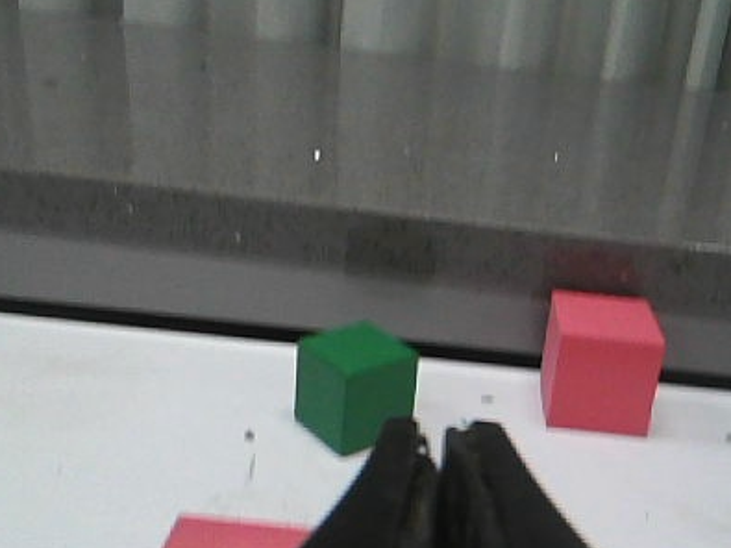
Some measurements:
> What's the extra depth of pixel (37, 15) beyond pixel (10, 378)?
Approximately 23.4 inches.
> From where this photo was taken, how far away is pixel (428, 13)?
Approximately 45.9 inches.
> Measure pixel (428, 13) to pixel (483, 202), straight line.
Approximately 25.1 inches.
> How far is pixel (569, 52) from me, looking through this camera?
Approximately 45.9 inches.
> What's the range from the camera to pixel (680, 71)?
Approximately 44.9 inches.
